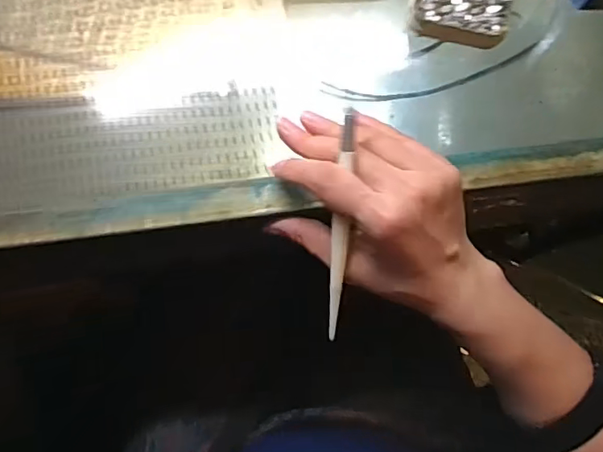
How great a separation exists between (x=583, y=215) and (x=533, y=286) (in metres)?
0.207

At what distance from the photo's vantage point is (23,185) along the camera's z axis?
0.342 m

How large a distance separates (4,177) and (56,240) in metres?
0.050

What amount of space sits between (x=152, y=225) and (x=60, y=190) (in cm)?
6.0

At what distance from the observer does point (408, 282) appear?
1.017 ft

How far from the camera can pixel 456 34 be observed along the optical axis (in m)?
0.332

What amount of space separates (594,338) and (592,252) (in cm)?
19.7

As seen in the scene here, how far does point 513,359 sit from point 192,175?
0.231 m

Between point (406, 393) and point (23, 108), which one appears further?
point (406, 393)

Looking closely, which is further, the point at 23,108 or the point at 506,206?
the point at 506,206

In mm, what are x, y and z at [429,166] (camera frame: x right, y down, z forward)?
(72, -33, 300)

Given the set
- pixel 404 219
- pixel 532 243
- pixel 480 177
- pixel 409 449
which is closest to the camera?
pixel 404 219

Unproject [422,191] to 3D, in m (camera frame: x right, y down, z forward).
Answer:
(0.065, -0.019, 0.290)

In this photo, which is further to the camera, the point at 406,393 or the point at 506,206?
the point at 506,206

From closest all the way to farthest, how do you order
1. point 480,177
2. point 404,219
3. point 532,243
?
point 404,219
point 480,177
point 532,243

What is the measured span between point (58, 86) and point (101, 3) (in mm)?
60

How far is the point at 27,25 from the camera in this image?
35.8 cm

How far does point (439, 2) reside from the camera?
1.107ft

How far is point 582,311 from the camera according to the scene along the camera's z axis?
1.120m

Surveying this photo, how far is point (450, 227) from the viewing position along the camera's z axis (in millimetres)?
306

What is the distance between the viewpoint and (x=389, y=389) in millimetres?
453

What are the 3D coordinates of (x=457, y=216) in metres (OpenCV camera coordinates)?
(0.091, -0.005, 0.310)

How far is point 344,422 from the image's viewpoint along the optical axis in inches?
17.83
